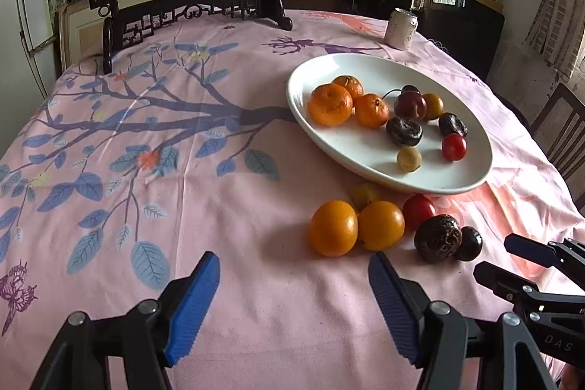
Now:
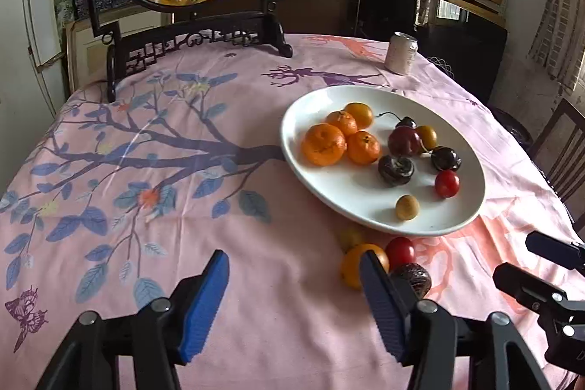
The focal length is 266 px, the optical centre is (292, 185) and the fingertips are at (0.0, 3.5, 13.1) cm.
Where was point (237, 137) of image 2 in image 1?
[241, 99]
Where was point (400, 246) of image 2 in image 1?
[418, 204]
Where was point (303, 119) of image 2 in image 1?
[309, 81]
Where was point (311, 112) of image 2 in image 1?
[316, 76]
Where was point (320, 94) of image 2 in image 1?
[325, 59]
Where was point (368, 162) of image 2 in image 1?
[376, 125]
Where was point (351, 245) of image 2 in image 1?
[366, 202]
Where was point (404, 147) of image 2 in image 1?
[411, 111]
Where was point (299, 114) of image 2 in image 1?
[304, 78]
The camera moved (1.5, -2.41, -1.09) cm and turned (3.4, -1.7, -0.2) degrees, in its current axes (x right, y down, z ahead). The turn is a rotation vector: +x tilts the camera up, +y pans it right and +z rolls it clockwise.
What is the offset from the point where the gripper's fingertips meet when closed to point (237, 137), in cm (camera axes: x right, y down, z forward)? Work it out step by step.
Same point in image 1: (241, 99)
Lens distortion: too large to triangulate
Depth by eye: about 31.2 cm
Right of the camera: about -6.6 cm
Down from the camera: about -5.8 cm
From the fingertips = (right, down, depth) - fingertips = (-6.6, -5.8, 31.2) - (0.0, 3.5, 13.1) = (-6.6, -9.3, 18.1) cm
Between the fingers? no
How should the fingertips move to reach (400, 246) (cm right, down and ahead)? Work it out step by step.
Same point in image 1: (418, 204)
Lens distortion: too large to triangulate
Depth by eye: about 20.4 cm
Right of the camera: about 8.9 cm
Down from the camera: about 5.1 cm
From the fingertips = (right, down, depth) - fingertips = (8.9, 5.1, 20.4) - (0.0, 3.5, 13.1) = (8.9, 1.6, 7.3) cm
Between the fingers? no
